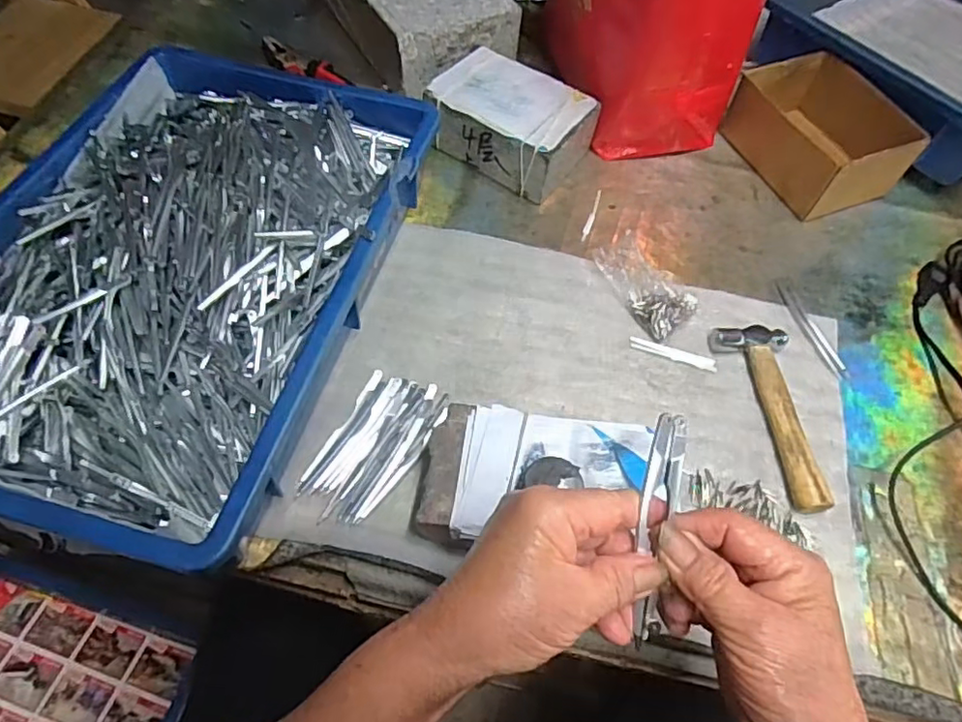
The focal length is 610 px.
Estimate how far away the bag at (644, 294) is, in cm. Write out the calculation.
Edges: (601, 247), (681, 327)
Real size ≈ 9.8 cm
Size in the image = √((681 − 601)² + (327 − 247)²) = 113 px
Distance from the camera = focal length × real size / size in the image = 610 × 9.8 / 113 = 52.9 cm
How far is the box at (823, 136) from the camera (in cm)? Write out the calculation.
Edges: (745, 69), (887, 193)
Real size ≈ 19.2 cm
Size in the image = √((887 − 745)² + (193 − 69)²) = 189 px
Distance from the camera = focal length × real size / size in the image = 610 × 19.2 / 189 = 62.0 cm
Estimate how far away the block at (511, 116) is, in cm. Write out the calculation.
Edges: (433, 79), (578, 162)
Real size ≈ 16.6 cm
Size in the image = √((578 − 433)² + (162 − 79)²) = 167 px
Distance from the camera = focal length × real size / size in the image = 610 × 16.6 / 167 = 60.6 cm
